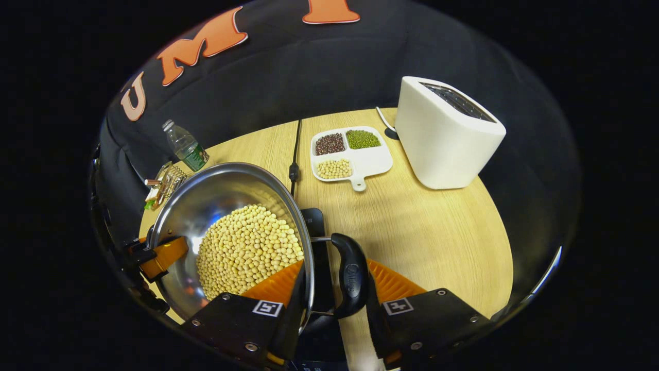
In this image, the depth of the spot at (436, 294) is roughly 5.7 centimeters.
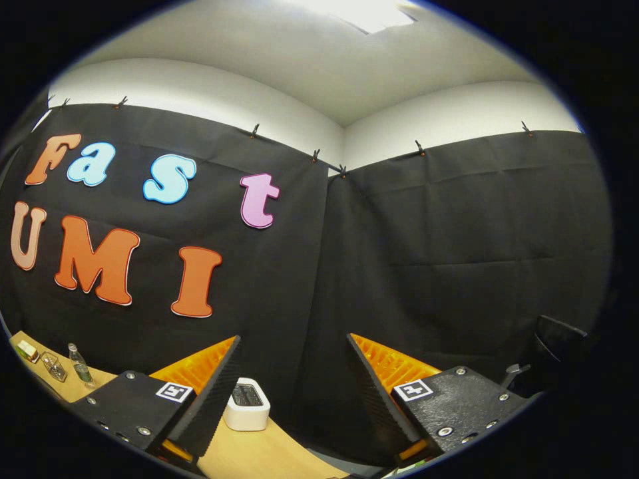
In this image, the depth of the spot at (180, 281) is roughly 65.6 centimeters.
